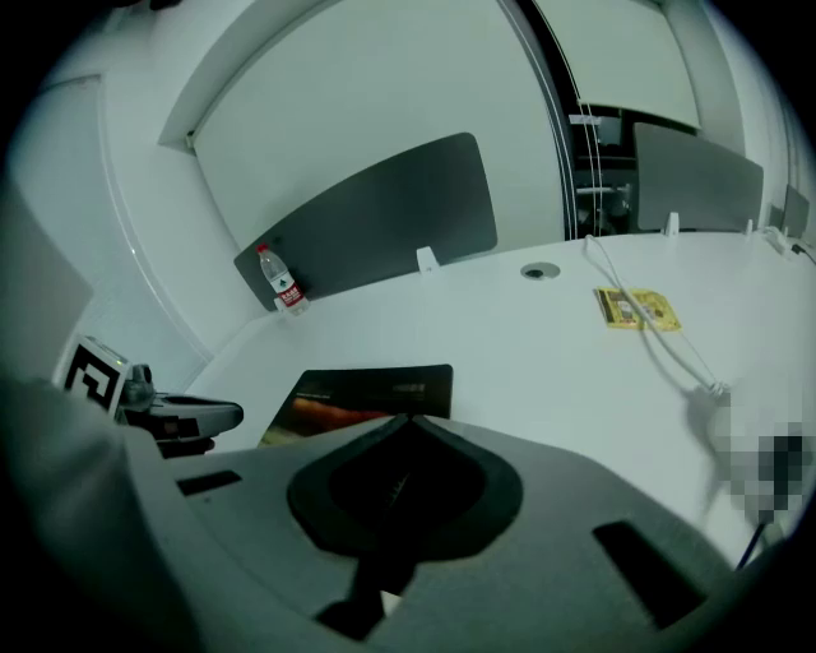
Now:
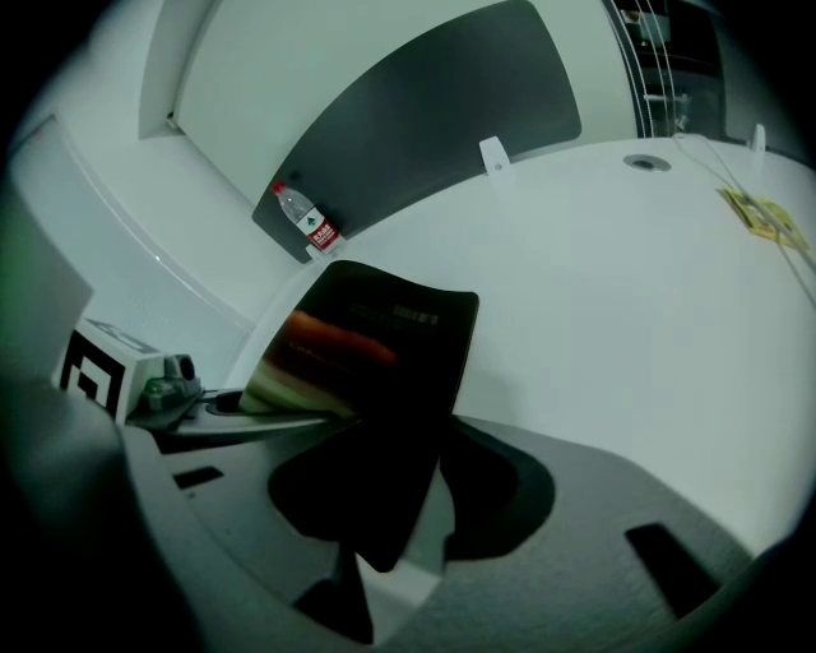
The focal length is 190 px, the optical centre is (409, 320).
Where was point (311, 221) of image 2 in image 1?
[283, 283]
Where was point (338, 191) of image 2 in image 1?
[309, 263]
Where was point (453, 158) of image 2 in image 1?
[397, 257]
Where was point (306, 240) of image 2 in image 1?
[275, 294]
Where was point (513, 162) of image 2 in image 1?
[442, 265]
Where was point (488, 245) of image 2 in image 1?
[395, 337]
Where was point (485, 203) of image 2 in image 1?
[408, 300]
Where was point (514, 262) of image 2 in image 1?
[404, 352]
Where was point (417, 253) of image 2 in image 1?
[353, 332]
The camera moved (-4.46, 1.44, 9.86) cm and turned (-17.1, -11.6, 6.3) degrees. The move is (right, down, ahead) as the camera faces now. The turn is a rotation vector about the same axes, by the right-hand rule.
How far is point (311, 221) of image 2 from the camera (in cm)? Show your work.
In image 1: (283, 283)
Lens distortion: too large to triangulate
Estimated depth ~ 38.2 cm
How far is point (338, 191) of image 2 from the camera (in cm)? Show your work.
In image 1: (309, 263)
Lens distortion: too large to triangulate
Estimated depth ~ 37.0 cm
